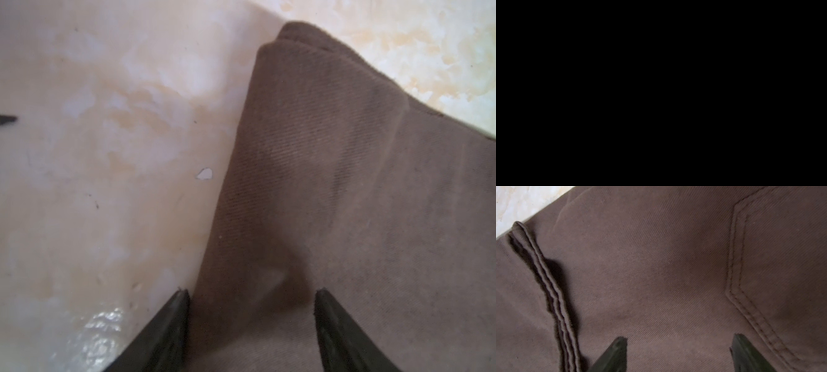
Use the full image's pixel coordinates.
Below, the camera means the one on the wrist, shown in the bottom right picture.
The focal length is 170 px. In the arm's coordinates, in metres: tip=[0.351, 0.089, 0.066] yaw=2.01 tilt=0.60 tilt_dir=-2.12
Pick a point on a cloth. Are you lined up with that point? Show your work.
Cloth: at (657, 262)
Where the gripper would land if lowered vertically: (698, 323)
Gap right in the image ≈ -0.032 m
Gap up in the image ≈ 0.046 m
Image right, in the arm's axes = (cos(yaw), sin(yaw)) = (cos(2.01), sin(2.01)) = (-0.425, 0.905)
Image up, in the arm's axes = (-sin(yaw), cos(yaw)) = (-0.905, -0.425)
Move = gap right · image right + gap up · image up = -0.032 · (-0.425, 0.905) + 0.046 · (-0.905, -0.425) = (-0.028, -0.049) m
Target = tip + move = (0.351, 0.089) + (-0.028, -0.049) = (0.323, 0.040) m
Distance to move = √((-0.028)² + (-0.049)²) = 0.056 m
Lined up (within 0.02 m)? 0.056 ≥ 0.02, so no
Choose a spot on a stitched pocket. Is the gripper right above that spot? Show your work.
Stitched pocket: at (735, 262)
Where the gripper would land if lowered vertically: (698, 323)
Gap right in the image ≈ 0.029 m
Gap up in the image ≈ 0.047 m
Image right, in the arm's axes = (cos(yaw), sin(yaw)) = (cos(2.01), sin(2.01)) = (-0.425, 0.905)
Image up, in the arm's axes = (-sin(yaw), cos(yaw)) = (-0.905, -0.425)
Move = gap right · image right + gap up · image up = 0.029 · (-0.425, 0.905) + 0.047 · (-0.905, -0.425) = (-0.055, 0.006) m
Target = tip + move = (0.351, 0.089) + (-0.055, 0.006) = (0.296, 0.095) m
Distance to move = √((-0.055)² + 0.006²) = 0.055 m
Lined up (within 0.02 m)? 0.055 ≥ 0.02, so no
